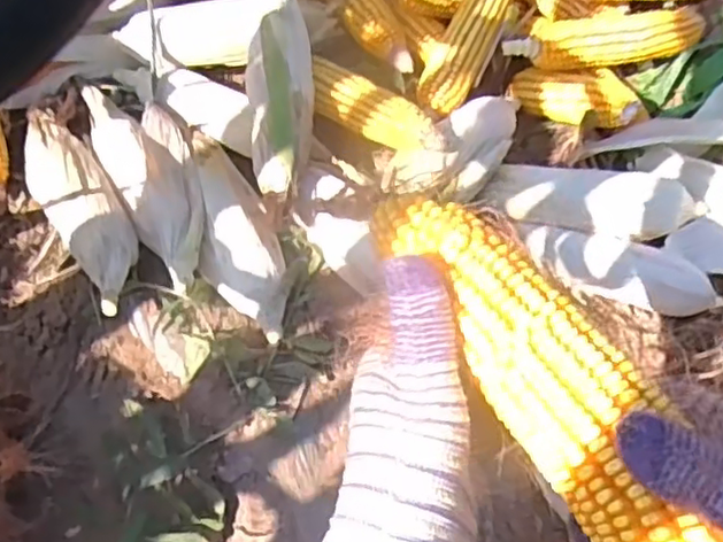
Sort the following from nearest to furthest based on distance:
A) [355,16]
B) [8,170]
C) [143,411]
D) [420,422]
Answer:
[420,422], [143,411], [8,170], [355,16]

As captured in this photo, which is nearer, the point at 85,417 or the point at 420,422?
the point at 420,422

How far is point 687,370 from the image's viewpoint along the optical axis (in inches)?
27.02

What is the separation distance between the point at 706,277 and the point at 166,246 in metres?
0.490

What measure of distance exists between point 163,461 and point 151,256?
18.6 centimetres

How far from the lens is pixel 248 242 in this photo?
69.5 centimetres

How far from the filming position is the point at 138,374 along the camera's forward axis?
0.677 m

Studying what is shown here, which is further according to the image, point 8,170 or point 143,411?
point 8,170

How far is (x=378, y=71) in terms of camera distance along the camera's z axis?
0.795 metres

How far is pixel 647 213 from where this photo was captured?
72.7 centimetres

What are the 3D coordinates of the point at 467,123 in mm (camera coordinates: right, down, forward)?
(100, -139, 723)

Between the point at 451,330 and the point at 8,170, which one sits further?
the point at 8,170

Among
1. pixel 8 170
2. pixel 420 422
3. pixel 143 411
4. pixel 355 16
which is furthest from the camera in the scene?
pixel 355 16

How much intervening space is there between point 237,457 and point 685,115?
544mm

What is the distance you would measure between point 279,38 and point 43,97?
9.70 inches

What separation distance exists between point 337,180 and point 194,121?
0.530 feet

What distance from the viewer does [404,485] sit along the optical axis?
284 millimetres

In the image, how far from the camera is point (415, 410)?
0.293 m

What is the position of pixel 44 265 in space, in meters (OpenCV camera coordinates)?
(-0.301, -0.005, 0.712)

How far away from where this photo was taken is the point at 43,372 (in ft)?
2.200

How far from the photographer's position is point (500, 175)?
721mm

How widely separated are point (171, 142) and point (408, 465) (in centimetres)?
52.1

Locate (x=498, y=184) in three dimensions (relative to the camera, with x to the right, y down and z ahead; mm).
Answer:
(128, -82, 721)
